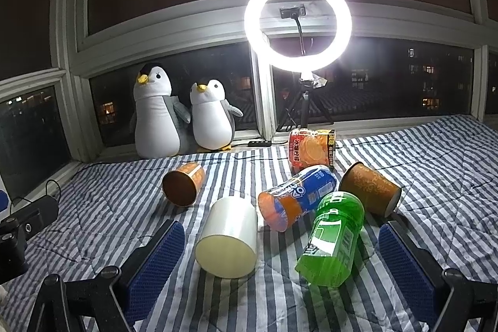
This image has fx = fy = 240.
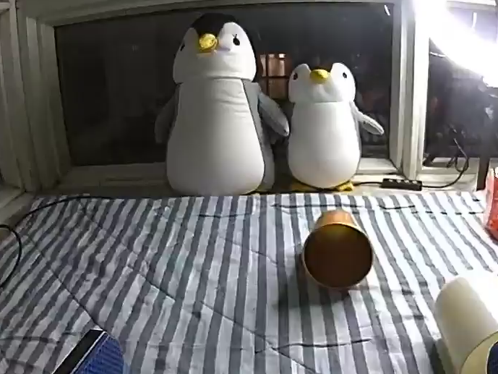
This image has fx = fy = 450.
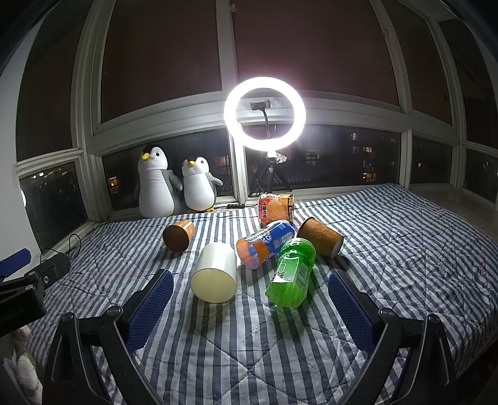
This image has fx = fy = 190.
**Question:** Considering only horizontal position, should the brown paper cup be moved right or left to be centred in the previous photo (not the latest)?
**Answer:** left

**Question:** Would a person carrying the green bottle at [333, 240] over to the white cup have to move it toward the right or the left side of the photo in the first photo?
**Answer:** left

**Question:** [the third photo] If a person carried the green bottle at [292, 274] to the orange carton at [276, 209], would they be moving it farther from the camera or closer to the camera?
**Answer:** farther

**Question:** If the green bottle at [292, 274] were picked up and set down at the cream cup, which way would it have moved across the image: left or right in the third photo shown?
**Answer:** left

